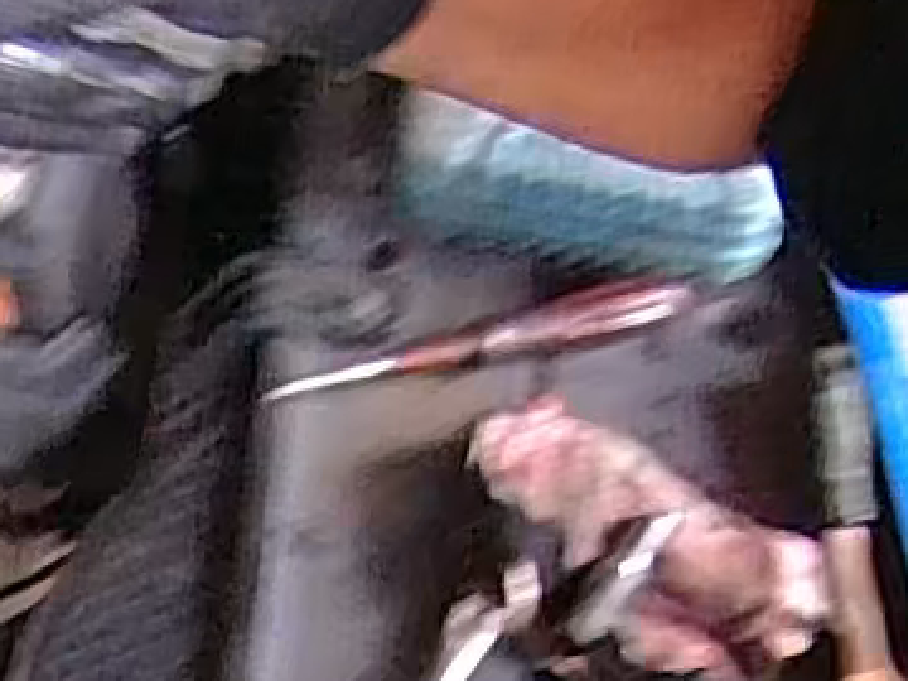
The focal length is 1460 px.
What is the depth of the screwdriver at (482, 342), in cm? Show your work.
Edges: (278, 403), (694, 289)
Real size across the view ≈ 19.3 cm
Apparent size = √((694 − 278)² + (403 − 289)²) = 431 px
Distance from the camera = focal length × real size / apparent size = 1460 × 19.3 / 431 = 65.4 cm
